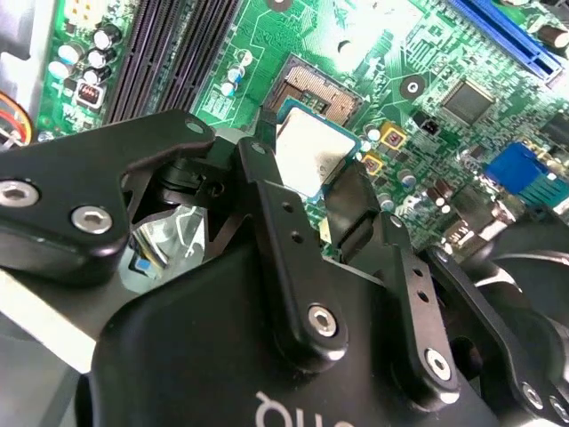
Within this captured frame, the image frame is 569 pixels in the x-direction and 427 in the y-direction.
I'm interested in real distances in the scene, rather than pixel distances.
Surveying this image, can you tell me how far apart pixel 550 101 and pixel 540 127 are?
0.01m

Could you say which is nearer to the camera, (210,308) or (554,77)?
(210,308)

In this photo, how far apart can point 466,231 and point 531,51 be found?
0.10m

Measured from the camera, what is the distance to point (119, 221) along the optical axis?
0.07 meters

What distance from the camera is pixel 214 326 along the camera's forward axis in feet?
0.21

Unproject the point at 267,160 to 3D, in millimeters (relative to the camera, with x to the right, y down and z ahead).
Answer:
(-5, -16, 112)

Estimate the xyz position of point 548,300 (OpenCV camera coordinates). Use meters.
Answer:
(0.105, 0.035, 0.138)

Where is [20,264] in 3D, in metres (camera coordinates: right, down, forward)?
(-0.046, 0.009, 0.061)

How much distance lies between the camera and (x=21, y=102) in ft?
0.57

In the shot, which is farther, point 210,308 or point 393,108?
point 393,108

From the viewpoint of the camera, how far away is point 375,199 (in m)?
0.14

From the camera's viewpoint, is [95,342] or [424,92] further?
[424,92]

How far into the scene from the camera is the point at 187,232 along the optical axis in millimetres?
205

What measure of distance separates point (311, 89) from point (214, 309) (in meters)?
0.13

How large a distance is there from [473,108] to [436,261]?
9.4 cm

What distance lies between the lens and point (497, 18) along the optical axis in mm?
142

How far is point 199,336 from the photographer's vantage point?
0.06 metres

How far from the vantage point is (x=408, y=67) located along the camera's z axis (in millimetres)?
164

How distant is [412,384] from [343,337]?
0.061 ft

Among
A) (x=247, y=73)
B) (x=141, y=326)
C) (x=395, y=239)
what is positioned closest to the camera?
(x=141, y=326)

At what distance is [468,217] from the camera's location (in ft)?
0.63

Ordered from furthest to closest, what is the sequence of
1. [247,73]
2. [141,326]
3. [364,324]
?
1. [247,73]
2. [364,324]
3. [141,326]

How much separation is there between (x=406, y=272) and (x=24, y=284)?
0.289 feet
